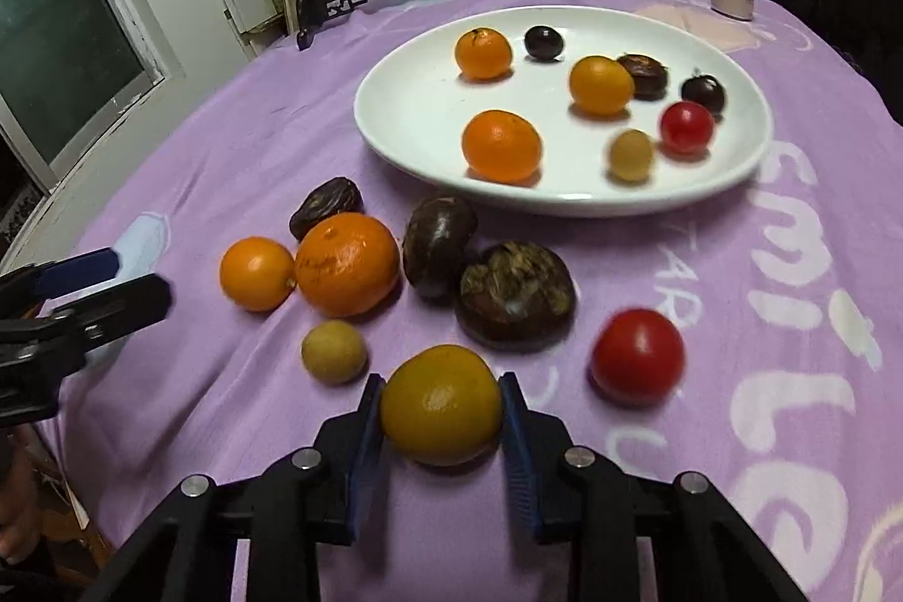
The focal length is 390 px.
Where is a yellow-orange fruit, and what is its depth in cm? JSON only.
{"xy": [442, 403], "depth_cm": 9.8}
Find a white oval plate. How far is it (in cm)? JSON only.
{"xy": [398, 126], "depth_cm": 22.1}
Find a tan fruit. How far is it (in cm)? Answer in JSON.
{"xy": [332, 351], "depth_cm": 13.6}
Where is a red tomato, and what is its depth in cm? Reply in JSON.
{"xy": [687, 126], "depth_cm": 15.4}
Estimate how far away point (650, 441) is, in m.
0.110
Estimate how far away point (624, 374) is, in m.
0.106
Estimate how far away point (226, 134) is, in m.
0.328
